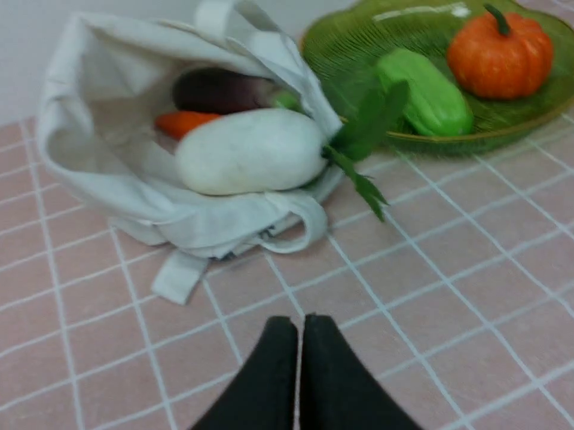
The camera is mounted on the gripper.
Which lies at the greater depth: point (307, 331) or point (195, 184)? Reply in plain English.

Of point (307, 331) and point (195, 184), the one sitting further away is point (195, 184).

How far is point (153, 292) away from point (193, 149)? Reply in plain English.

The 3D distance between point (153, 292) and point (193, 149) comes to 4.0 inches.

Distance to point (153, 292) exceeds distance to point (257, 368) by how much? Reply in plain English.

Compared with point (257, 368), point (153, 292) is farther from the lens by 10.7 inches.

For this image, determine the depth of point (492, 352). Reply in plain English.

The estimated depth of point (492, 352) from the camera is 12.3 inches.

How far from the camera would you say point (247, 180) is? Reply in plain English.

Point (247, 180) appears at a camera distance of 14.1 inches.

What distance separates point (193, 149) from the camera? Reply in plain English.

The estimated depth of point (193, 149) from the camera is 14.7 inches.

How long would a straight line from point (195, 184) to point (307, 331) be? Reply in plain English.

The Euclidean distance from point (195, 184) to point (307, 331) measures 11.1 inches.

